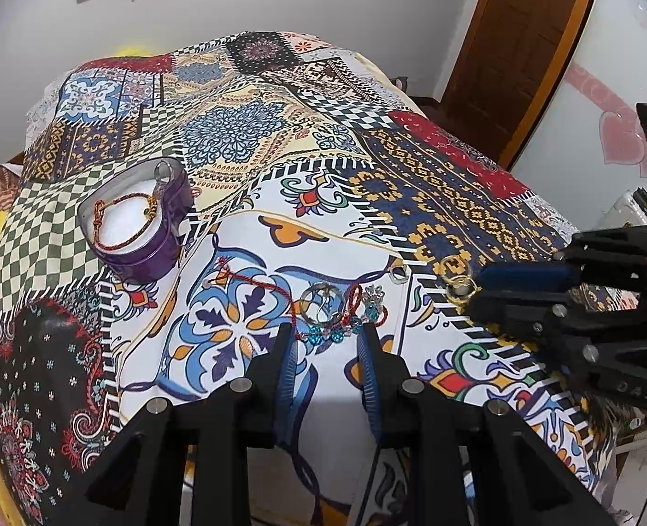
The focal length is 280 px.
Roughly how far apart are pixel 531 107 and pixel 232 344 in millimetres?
1295

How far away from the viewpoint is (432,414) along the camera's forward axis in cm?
6.5

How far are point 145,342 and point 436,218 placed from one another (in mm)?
204

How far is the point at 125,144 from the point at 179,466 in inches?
16.07

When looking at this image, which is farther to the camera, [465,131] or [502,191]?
[465,131]

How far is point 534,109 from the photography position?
777 mm

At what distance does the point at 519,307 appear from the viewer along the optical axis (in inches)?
4.23

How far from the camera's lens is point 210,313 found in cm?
12.9

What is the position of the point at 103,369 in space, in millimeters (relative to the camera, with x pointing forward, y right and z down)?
(128, -138, 66)

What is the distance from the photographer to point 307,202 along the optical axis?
18.1 centimetres

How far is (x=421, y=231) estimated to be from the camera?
0.567 ft

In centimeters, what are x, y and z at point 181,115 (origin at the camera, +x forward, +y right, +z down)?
(33.9, -21.1, -21.6)

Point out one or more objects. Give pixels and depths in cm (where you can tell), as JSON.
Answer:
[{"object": "wooden door", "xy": [527, 47]}, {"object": "purple heart-shaped jewelry tin", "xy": [138, 227], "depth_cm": 17.2}, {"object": "patchwork bedspread", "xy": [445, 185], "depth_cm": 24.3}]

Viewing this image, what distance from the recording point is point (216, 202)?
0.213 meters

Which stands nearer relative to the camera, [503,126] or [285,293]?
[285,293]

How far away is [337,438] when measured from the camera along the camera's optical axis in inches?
3.50

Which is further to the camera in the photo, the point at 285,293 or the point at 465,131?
the point at 465,131
